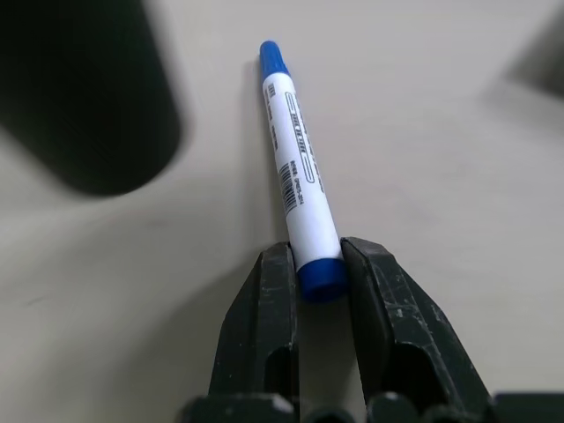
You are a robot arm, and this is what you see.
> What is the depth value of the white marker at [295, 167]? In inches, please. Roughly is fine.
4
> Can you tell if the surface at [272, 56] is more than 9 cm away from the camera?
Yes
